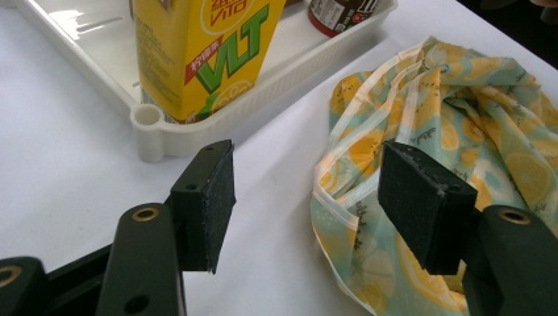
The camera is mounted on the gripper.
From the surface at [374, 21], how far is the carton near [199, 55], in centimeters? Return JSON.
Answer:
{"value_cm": 21.9}
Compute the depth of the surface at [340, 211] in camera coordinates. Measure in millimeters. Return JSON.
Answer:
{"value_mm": 145}
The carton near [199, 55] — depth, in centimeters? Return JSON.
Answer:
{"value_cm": 13.4}
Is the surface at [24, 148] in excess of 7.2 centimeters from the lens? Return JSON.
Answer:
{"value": true}
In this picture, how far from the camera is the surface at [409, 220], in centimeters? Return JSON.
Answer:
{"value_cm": 8.4}
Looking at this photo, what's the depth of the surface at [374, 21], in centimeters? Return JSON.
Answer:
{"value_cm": 28.4}
